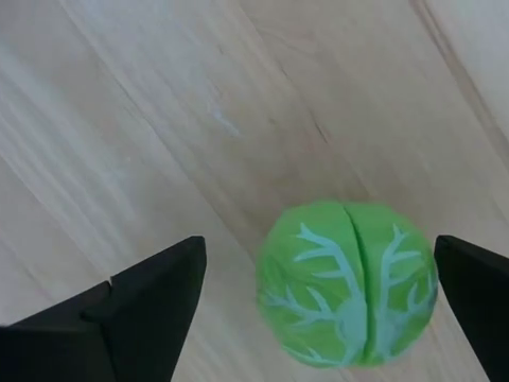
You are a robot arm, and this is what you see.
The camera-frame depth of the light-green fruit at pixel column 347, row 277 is 9 cm.
